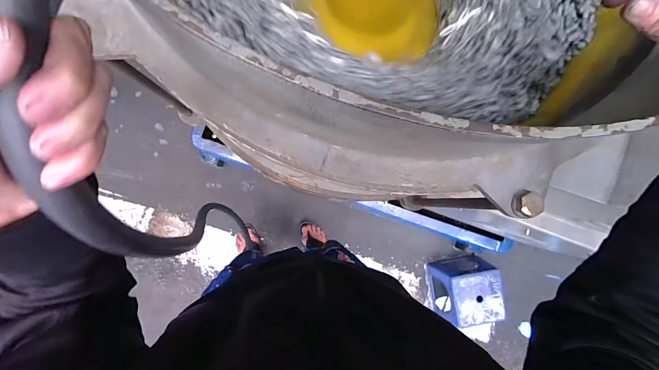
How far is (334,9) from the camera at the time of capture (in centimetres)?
56.6

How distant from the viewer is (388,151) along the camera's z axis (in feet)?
1.040

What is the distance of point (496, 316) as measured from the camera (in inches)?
52.55

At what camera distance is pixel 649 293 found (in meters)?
0.267

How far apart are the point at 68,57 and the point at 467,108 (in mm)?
457

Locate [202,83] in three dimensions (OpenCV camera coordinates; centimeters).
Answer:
(-12.1, -9.7, 30.2)

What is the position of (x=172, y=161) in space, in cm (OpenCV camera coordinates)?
(-70.0, -10.6, 141.4)

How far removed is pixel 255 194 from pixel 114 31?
44.82 inches

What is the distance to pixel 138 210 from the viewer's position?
1.341 meters

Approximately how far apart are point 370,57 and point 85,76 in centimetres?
43.2

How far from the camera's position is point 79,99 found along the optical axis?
135 millimetres

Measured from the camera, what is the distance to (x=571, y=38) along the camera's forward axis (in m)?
0.475

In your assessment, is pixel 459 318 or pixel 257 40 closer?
pixel 257 40

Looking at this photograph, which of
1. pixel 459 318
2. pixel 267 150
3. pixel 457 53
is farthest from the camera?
pixel 459 318

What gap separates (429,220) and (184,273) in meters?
1.037

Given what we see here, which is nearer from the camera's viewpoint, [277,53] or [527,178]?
[527,178]

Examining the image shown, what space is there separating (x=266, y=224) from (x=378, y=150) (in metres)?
1.172

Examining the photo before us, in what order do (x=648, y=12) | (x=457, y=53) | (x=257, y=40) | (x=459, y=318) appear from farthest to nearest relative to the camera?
(x=459, y=318)
(x=457, y=53)
(x=257, y=40)
(x=648, y=12)

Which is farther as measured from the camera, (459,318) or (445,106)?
(459,318)

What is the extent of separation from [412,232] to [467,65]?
1076 millimetres

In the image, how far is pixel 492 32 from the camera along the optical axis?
1.628 ft

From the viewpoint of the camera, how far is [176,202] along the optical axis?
1441 mm

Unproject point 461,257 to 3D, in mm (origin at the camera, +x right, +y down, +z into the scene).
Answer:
(633, 346, 1514)
